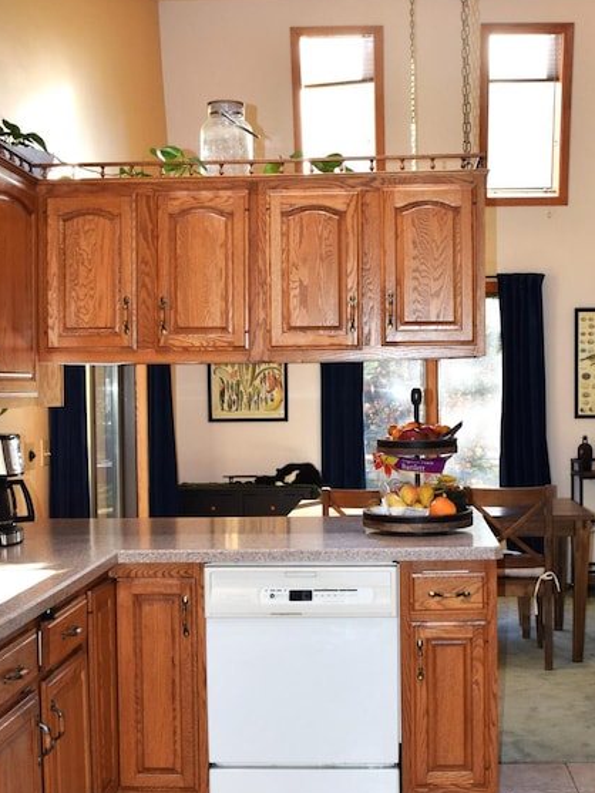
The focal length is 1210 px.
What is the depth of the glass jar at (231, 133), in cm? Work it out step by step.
Endpoints: (228, 100), (228, 175)
Physical span ≈ 28.1 cm
Span in the image = 175 − 100 = 75 px
Distance from the camera = focal length × physical span ÷ span in the image = 1210 × 28.1 ÷ 75 = 453.3 cm
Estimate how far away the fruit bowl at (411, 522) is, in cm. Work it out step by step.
Endpoints: (362, 520), (473, 522)
Physical span ≈ 38.6 cm
Span in the image = √((473 − 362)² + (522 − 520)²) = 111 px
Distance from the camera = focal length × physical span ÷ span in the image = 1210 × 38.6 ÷ 111 = 420.8 cm
